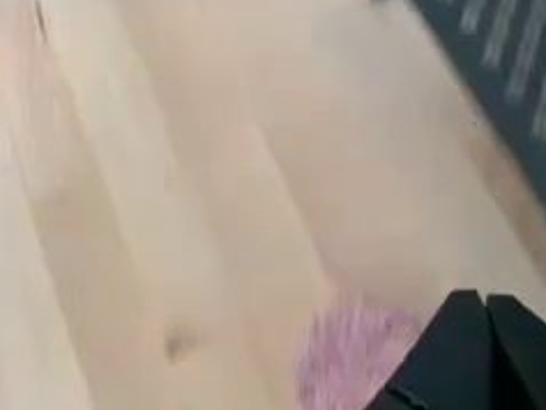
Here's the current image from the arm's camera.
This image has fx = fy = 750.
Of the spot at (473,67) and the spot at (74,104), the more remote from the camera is the spot at (74,104).
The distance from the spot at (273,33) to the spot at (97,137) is 12 centimeters.
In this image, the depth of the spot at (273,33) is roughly 45 centimeters.
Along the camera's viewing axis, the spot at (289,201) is 41 centimeters out.
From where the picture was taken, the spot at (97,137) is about 47 centimeters away.
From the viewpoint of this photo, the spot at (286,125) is 43 centimeters away.
